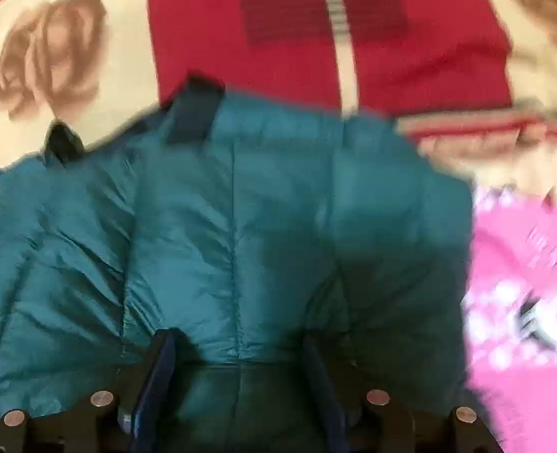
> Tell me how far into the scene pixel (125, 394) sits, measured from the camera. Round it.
~7 centimetres.
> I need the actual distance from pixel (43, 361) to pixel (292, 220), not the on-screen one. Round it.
~13 centimetres.
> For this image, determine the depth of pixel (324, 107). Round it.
~21 centimetres.
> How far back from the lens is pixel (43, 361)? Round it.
~9 centimetres.
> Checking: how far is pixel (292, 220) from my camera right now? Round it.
~14 centimetres.
